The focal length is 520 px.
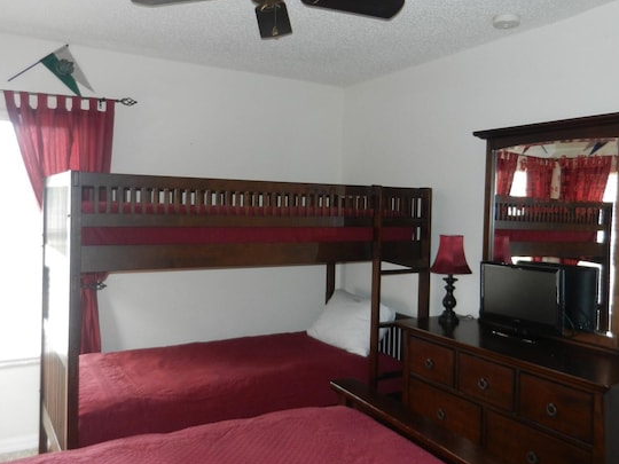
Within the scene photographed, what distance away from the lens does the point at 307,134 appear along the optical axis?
4.29 metres

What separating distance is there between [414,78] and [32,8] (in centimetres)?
237

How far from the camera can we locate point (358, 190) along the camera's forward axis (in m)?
2.97

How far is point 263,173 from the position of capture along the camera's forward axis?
409 cm

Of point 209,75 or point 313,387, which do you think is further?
point 209,75

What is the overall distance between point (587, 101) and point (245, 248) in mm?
1859

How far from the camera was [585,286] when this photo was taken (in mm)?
2496

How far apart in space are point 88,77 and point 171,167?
0.79 m

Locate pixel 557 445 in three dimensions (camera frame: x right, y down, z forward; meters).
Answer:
(1.01, 0.87, 2.12)

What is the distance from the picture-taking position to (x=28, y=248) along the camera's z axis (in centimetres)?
339

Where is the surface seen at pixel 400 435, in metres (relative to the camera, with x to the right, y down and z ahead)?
(0.32, 0.72, 1.85)

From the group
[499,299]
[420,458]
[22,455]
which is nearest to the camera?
[420,458]

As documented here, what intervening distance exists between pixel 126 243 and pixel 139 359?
3.62 feet

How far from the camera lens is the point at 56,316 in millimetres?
2539

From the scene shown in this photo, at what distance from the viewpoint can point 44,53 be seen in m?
3.28

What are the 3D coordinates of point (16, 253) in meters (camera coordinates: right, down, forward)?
(-1.88, 0.14, 3.37)

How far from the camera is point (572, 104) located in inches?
103

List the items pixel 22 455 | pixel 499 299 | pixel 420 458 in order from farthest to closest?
1. pixel 22 455
2. pixel 499 299
3. pixel 420 458

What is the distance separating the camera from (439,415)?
2.71 meters

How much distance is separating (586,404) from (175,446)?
5.03 feet

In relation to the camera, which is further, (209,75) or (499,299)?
(209,75)

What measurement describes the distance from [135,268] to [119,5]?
135 cm

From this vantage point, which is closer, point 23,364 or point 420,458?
point 420,458
